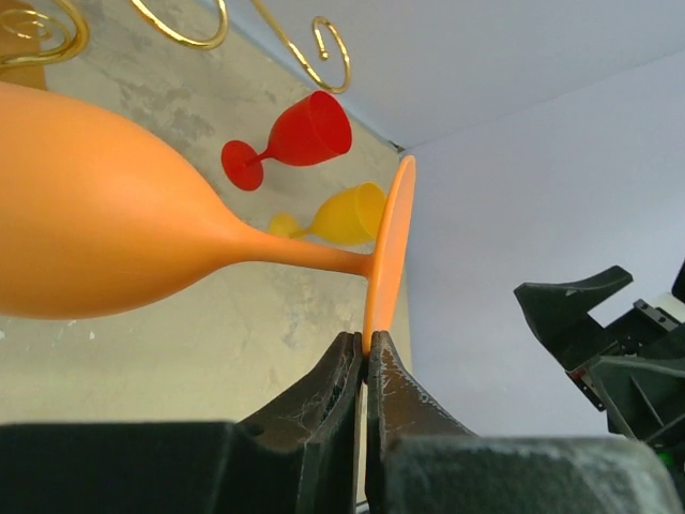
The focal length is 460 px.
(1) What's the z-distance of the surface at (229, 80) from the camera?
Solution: About 690 millimetres
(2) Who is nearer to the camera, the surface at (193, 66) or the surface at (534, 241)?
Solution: The surface at (193, 66)
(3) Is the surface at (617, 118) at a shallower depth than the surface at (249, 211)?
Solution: Nope
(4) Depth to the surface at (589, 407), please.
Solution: About 757 millimetres
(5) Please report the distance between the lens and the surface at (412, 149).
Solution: About 1108 millimetres
